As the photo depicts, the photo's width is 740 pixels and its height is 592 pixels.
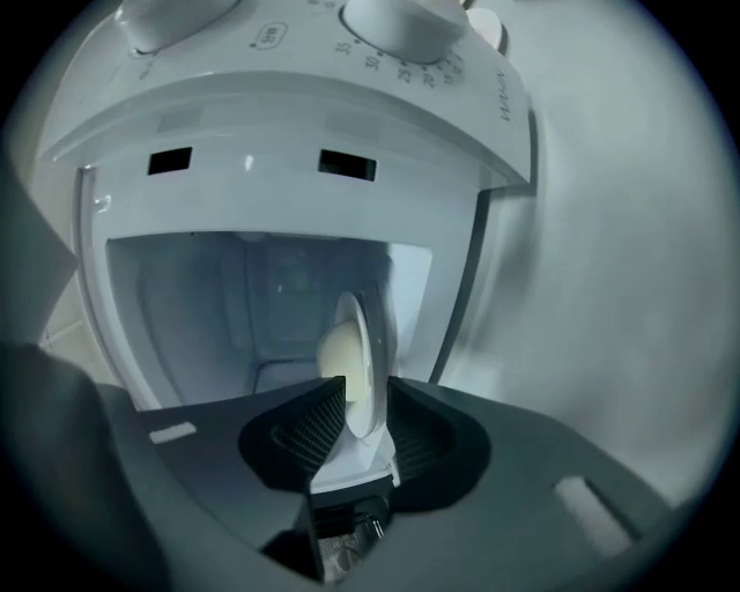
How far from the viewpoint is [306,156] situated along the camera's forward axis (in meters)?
0.059

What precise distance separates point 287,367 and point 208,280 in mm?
245

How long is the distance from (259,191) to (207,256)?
0.682 feet

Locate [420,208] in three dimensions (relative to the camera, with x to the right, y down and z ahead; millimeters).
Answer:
(26, -43, 83)

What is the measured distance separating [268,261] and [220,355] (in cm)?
17.1

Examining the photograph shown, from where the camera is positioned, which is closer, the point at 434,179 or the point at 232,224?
the point at 232,224

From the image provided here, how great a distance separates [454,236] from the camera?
96 mm

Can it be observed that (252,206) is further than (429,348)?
No

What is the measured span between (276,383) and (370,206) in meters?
0.375

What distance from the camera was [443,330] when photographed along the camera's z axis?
11.7 cm

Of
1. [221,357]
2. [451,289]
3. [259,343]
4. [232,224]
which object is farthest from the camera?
[259,343]

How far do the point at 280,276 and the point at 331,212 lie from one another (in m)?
0.266

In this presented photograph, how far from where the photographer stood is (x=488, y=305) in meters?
0.109

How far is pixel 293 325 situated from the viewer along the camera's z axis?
0.340 m

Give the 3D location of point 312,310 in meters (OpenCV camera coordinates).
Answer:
(-0.114, 0.035, 0.342)

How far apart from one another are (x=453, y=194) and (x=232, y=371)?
367 millimetres

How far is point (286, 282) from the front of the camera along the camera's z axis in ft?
0.990

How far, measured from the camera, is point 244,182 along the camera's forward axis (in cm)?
5.4

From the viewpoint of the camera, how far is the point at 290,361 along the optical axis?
1.183 ft

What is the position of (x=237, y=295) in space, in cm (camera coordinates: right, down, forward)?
(-22.4, 0.4, 25.6)

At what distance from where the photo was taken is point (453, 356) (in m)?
0.133

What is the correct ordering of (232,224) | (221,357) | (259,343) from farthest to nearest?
1. (259,343)
2. (221,357)
3. (232,224)

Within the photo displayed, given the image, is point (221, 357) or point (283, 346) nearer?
point (221, 357)
